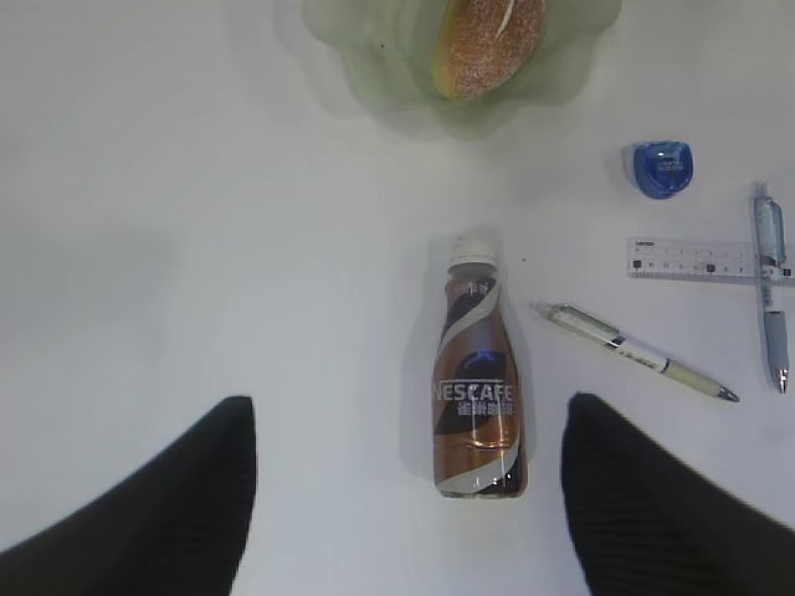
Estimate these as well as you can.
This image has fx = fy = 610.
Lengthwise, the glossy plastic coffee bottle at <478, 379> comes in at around 0.15 meters.
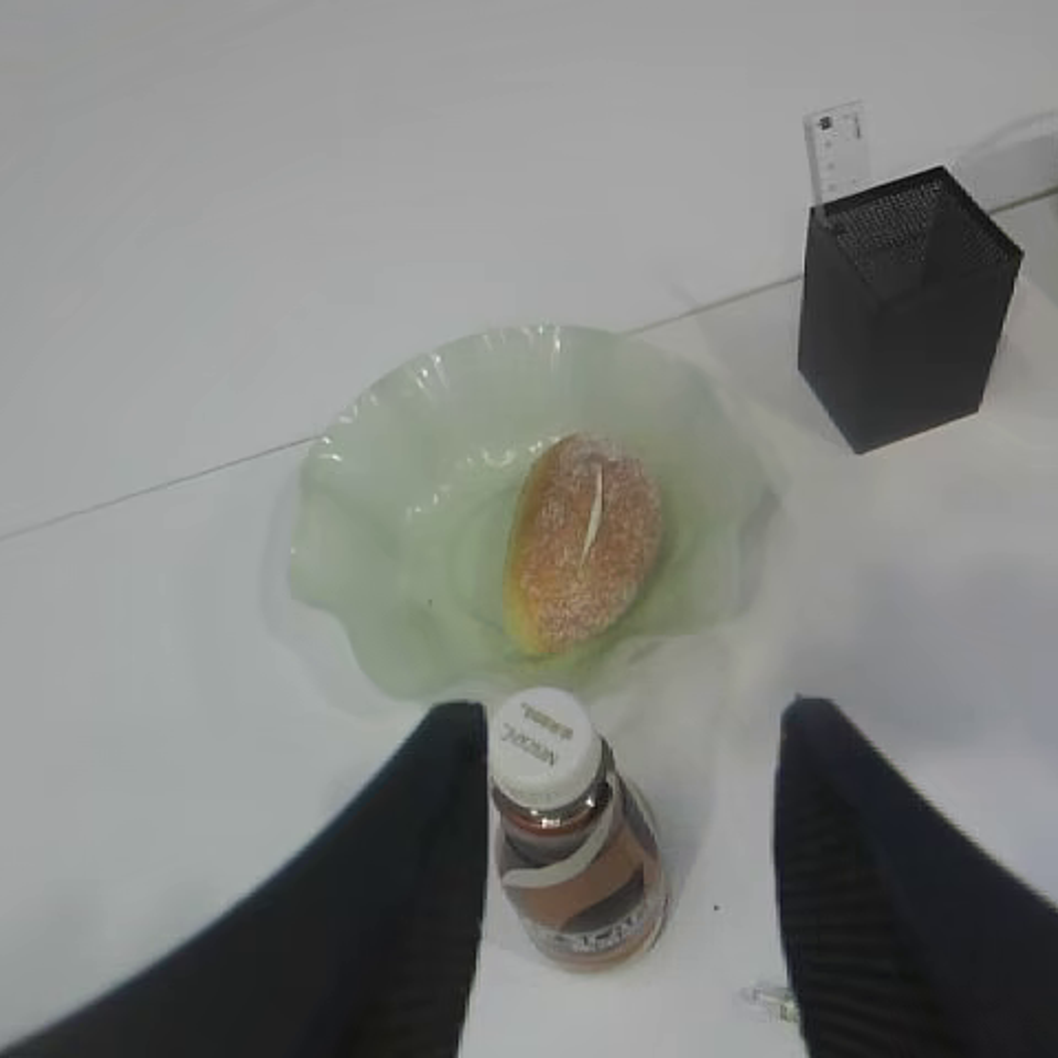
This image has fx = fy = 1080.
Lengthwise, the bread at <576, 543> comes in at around 0.10 meters.
